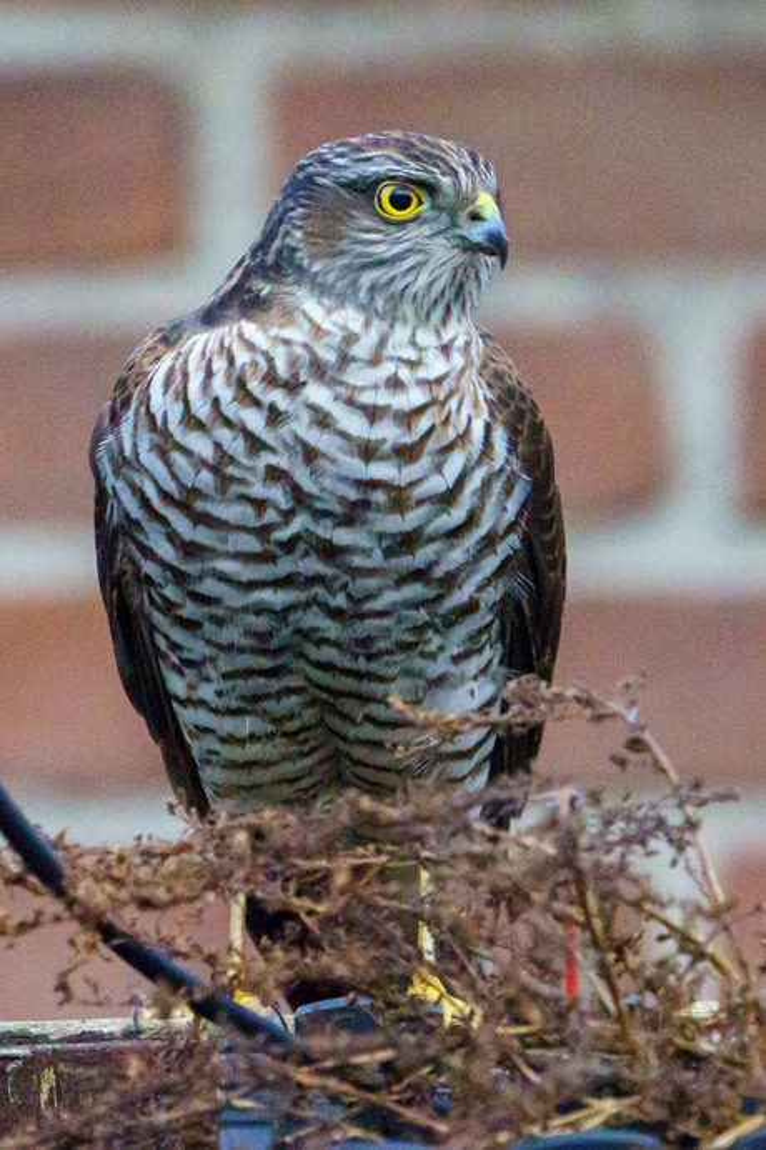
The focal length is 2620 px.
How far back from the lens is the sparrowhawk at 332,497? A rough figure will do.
78 cm
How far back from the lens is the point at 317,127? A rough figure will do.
107 cm
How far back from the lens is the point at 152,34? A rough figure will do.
105 cm
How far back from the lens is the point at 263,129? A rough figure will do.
106 cm
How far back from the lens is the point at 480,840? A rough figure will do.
56 cm
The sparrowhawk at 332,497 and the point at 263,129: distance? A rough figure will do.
32 cm
